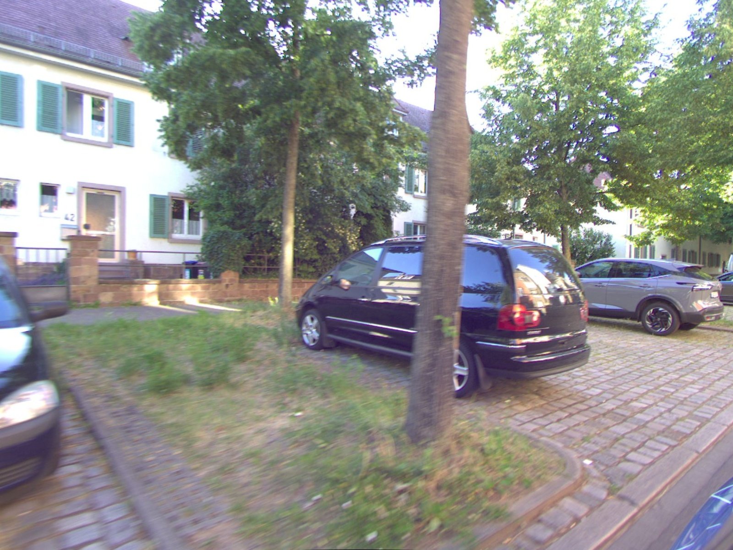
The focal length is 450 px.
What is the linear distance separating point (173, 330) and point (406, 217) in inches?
635

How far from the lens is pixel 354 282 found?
20.8 feet

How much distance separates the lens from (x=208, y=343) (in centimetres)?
633

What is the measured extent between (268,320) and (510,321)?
5215 mm

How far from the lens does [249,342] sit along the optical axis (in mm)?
6791

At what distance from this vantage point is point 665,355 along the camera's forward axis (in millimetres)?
7417

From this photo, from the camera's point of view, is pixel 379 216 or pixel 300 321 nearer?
pixel 300 321

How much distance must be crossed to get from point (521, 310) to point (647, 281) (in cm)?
732

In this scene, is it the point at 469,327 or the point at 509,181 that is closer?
the point at 469,327

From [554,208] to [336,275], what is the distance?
12.6 metres

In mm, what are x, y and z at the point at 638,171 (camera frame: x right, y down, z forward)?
(10186, -3739, 17152)

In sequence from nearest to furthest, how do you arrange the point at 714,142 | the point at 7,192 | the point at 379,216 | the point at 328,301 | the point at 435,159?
the point at 435,159
the point at 328,301
the point at 714,142
the point at 7,192
the point at 379,216

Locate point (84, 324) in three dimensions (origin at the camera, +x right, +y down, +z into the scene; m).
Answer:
(-4.62, 0.78, 7.40)

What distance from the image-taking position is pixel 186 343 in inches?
248

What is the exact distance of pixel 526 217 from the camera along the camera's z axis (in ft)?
50.0

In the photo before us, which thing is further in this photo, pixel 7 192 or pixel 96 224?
pixel 96 224

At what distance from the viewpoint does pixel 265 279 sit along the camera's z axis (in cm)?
1282

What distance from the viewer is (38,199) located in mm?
12568

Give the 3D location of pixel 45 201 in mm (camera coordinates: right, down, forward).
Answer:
(-9199, -2016, 12882)

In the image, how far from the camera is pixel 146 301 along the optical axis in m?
10.7

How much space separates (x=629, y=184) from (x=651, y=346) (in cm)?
874

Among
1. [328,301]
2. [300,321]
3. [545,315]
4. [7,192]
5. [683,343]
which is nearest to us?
[545,315]

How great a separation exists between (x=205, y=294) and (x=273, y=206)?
9.94 ft
